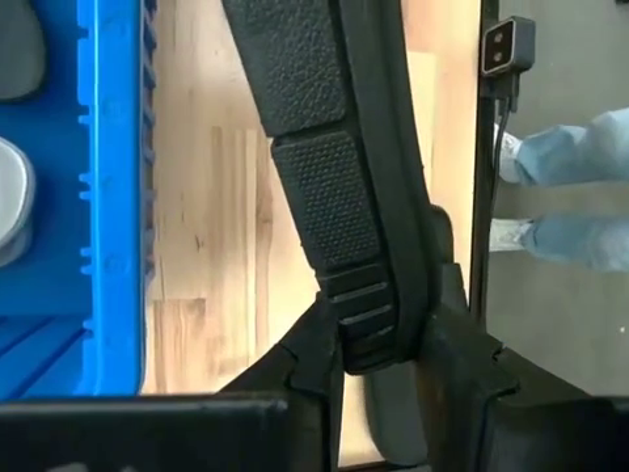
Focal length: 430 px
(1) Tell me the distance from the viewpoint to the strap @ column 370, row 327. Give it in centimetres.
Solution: Approx. 9.2 centimeters.
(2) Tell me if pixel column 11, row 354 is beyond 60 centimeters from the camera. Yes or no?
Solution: No.
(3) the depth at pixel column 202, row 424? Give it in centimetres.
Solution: Approx. 3.5 centimeters.
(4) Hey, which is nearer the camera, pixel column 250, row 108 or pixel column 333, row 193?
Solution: Pixel column 333, row 193.
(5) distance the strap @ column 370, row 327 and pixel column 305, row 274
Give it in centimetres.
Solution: Approx. 32.5 centimeters.
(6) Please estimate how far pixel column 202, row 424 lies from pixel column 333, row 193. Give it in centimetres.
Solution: Approx. 5.6 centimeters.
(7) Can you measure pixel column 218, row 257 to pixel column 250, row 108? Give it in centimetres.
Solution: Approx. 13.9 centimeters.
